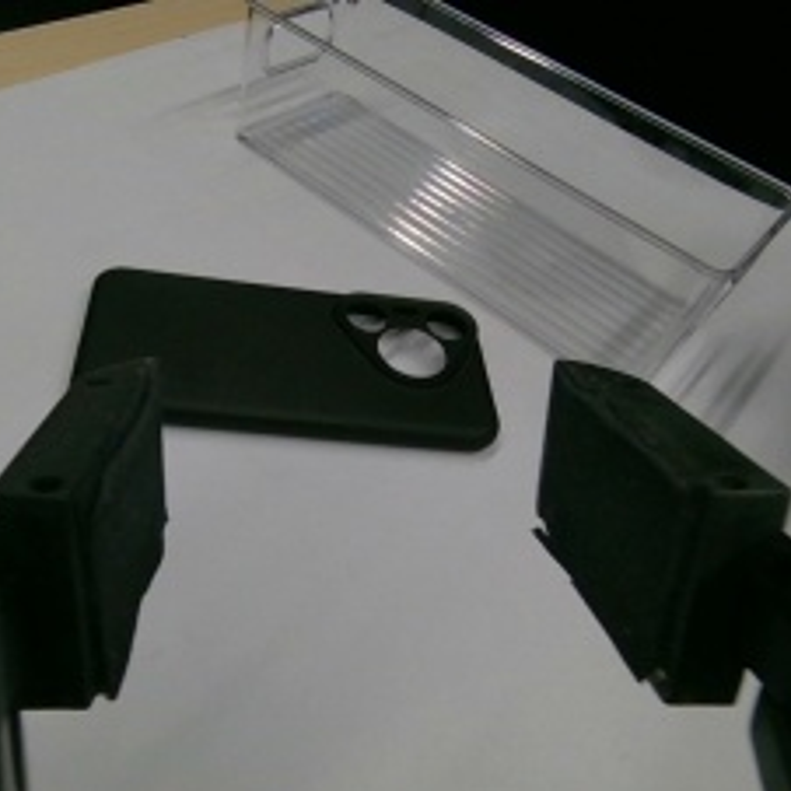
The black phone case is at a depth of 30.0cm.
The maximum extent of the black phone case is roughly 16.2cm.
